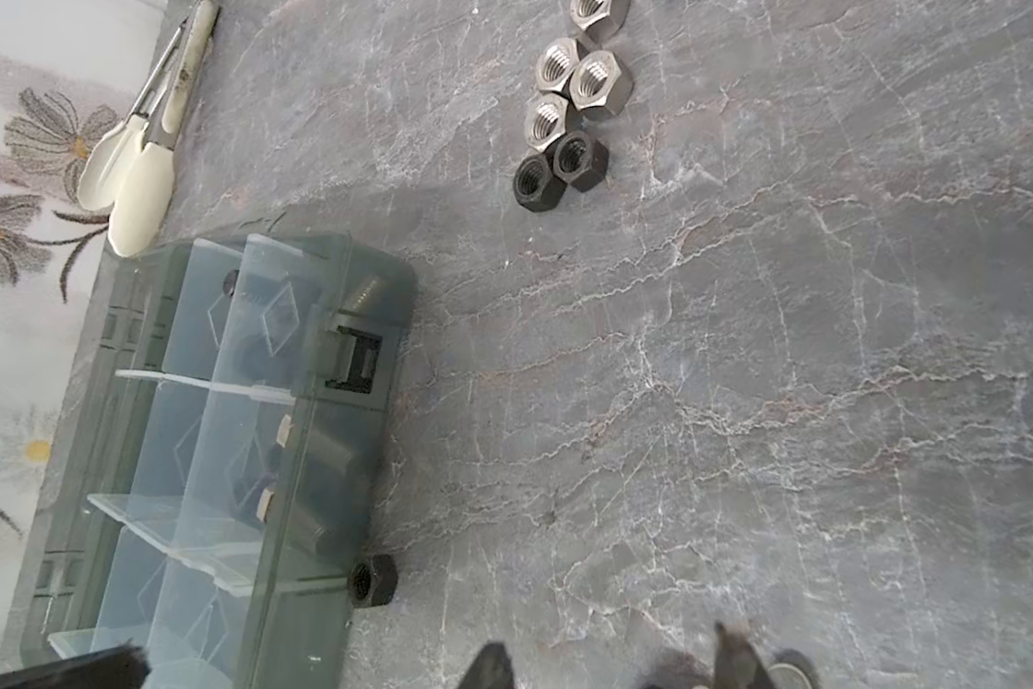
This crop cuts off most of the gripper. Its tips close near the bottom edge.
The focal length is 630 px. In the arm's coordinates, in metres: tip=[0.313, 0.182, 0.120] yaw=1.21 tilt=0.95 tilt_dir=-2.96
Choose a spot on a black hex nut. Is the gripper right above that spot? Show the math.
Black hex nut: pixel (578, 153)
Where the gripper would land: (603, 678)
Error right in the image ≈ -0.085 m
Error up in the image ≈ 0.165 m
Image right, in the arm's axes = (cos(yaw), sin(yaw)) = (cos(1.21), sin(1.21)) = (0.353, 0.936)
Image up, in the arm's axes = (-sin(yaw), cos(yaw)) = (-0.936, 0.353)
Move = error right × image right + error up × image up = -0.085 × (0.353, 0.936) + 0.165 × (-0.936, 0.353) = (-0.184, -0.021) m
New position = tip + move = (0.313, 0.182) + (-0.184, -0.021) = (0.129, 0.161) m
Distance to move = √((-0.184)² + (-0.021)²) = 0.185 m
Lined up (within 0.02 m)? 0.185 ≥ 0.02, so no
